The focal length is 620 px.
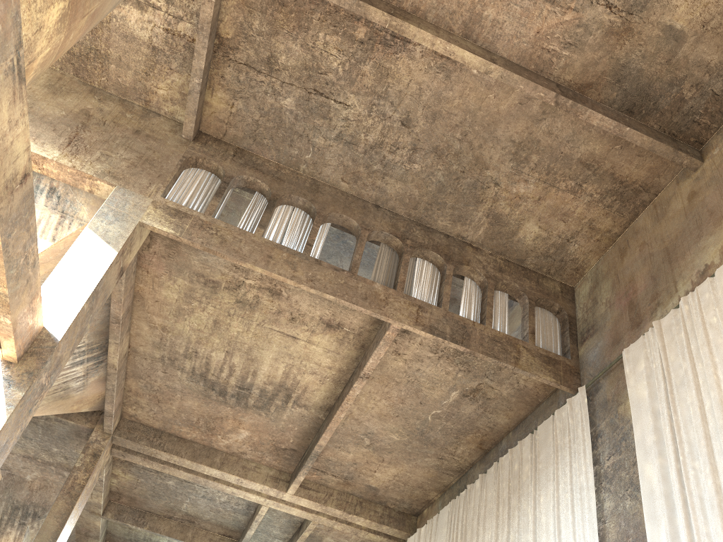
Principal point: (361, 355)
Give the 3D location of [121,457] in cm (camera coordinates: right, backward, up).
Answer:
(-619, -1602, -265)

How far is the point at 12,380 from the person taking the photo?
7560mm

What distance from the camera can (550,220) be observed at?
11666mm

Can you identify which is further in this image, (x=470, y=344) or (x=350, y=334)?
(x=350, y=334)

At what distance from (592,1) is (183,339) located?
925 centimetres

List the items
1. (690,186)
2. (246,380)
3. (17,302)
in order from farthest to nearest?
(246,380) → (690,186) → (17,302)

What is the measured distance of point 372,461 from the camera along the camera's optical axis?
1506 cm

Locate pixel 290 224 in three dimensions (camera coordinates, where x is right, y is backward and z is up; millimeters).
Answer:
(-1305, -11410, 2406)

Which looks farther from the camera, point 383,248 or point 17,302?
point 383,248

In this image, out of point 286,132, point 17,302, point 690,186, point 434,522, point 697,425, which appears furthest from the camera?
point 434,522

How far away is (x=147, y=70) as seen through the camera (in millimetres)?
10802

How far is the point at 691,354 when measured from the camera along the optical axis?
833cm

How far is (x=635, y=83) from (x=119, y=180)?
326 inches

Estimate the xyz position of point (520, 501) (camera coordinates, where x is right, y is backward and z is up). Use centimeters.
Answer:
(290, -1136, -268)

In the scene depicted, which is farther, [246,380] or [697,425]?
[246,380]

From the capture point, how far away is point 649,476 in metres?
8.25

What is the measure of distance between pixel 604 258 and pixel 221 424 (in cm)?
932

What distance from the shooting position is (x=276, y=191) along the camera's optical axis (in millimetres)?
11272

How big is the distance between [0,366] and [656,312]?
9314mm

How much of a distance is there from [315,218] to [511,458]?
599 cm

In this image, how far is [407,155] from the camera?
11.2m

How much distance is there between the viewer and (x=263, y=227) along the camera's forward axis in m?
10.6

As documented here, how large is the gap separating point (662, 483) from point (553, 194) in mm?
5645
